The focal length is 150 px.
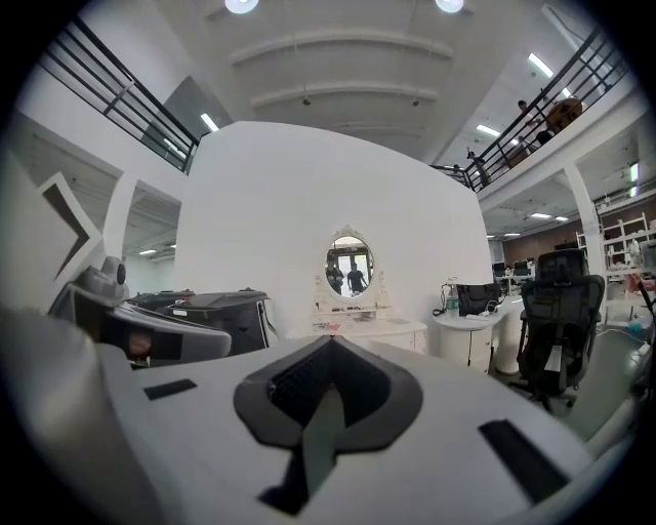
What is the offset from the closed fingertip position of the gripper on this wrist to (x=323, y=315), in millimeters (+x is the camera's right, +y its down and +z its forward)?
(-67, 395, 1151)

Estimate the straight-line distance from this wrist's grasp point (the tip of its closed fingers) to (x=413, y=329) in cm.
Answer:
105.1

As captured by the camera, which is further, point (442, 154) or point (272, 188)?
point (442, 154)

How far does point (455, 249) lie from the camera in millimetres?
1374

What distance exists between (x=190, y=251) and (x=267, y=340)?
1428 mm

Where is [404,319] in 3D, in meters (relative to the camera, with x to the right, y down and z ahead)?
(0.572, 0.458, 1.129)

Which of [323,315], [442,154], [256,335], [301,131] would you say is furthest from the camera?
[442,154]

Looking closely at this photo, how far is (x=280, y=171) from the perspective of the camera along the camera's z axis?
1508mm

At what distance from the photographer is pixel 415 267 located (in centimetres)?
136.4

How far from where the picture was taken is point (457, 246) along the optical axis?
4.520 ft

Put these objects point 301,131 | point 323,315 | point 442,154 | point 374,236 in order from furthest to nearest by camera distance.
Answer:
1. point 442,154
2. point 301,131
3. point 374,236
4. point 323,315

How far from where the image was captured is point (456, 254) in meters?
1.368

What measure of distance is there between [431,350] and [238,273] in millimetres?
2056

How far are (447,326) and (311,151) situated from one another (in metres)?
2.099

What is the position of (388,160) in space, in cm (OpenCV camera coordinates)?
(63.8, -114.2, 151.4)

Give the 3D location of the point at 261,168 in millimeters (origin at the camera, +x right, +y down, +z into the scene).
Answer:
(-796, -1055, 1520)

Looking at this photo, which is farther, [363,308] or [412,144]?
[412,144]

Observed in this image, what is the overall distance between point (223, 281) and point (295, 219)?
956 mm

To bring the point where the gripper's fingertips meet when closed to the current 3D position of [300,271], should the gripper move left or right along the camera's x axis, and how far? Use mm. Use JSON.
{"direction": "left", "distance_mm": 276}

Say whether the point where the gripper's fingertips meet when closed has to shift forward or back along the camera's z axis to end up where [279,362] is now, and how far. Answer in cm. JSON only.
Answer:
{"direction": "back", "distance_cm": 3.8}

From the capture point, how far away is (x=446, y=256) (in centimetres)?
136.8

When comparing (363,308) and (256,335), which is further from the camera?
(363,308)

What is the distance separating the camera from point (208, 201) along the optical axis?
1.490m

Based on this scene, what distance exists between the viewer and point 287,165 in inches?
59.75

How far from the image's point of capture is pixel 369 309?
1274 millimetres

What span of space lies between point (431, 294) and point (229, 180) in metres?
2.513

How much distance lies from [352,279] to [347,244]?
1.058 ft
